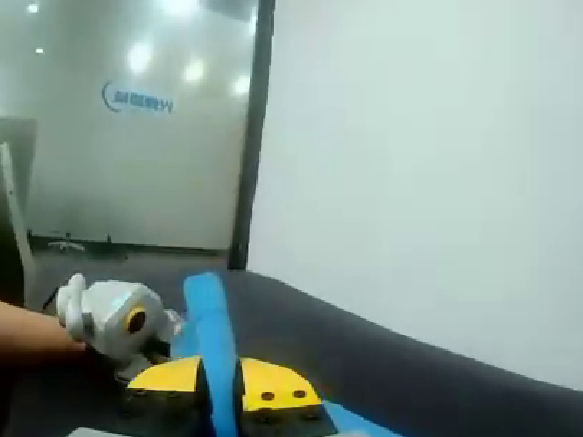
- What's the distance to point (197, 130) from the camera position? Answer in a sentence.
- That's 98 centimeters.
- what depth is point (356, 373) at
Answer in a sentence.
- Its depth is about 41 centimeters.
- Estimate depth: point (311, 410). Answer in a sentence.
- I'd say 7 centimeters.
